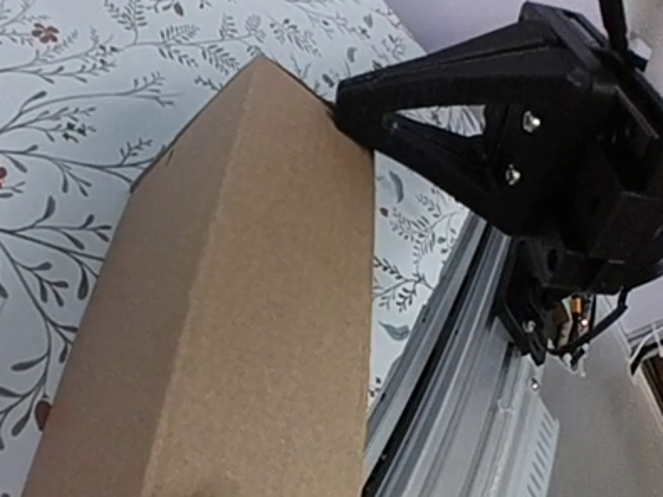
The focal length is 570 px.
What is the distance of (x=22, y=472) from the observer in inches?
5.87

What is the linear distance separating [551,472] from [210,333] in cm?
37.0

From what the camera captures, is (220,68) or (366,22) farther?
(366,22)

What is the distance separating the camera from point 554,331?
19.30 inches

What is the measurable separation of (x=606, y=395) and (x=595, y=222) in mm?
470

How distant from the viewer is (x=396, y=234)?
1.223 ft

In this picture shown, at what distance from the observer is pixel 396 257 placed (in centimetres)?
36.0

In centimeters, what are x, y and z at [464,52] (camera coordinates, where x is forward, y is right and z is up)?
(17.9, 4.5, 6.4)

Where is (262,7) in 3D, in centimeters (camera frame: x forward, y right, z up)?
(38.7, -4.7, 17.4)

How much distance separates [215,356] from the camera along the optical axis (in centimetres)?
11.1

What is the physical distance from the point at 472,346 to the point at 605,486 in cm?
23.5

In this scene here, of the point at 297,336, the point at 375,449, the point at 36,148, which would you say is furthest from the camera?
the point at 375,449

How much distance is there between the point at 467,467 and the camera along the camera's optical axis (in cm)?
31.6

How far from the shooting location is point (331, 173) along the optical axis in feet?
0.560

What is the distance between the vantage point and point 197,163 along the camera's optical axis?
0.162 meters

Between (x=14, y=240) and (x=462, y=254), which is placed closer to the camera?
(x=14, y=240)

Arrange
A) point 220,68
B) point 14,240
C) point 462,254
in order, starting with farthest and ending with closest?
point 462,254 > point 220,68 > point 14,240

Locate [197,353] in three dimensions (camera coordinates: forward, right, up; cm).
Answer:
(10.9, -2.6, -2.1)

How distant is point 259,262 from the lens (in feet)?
0.433

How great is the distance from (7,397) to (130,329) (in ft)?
0.201

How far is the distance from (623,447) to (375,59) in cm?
46.7

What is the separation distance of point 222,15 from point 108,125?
0.146 metres
